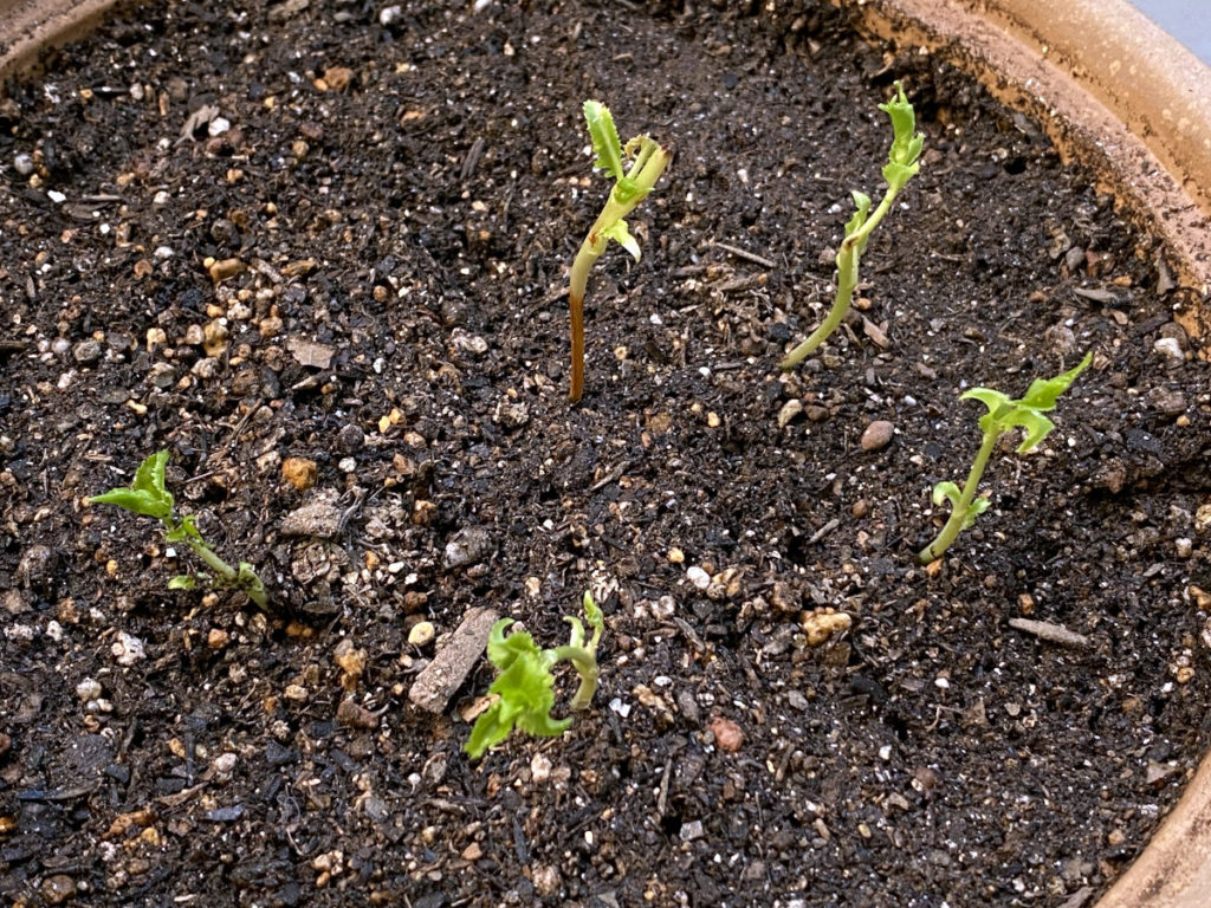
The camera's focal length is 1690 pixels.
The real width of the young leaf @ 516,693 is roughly 0.6in.
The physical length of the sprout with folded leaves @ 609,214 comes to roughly 2.2in.
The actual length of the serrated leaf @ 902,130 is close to 0.7in.
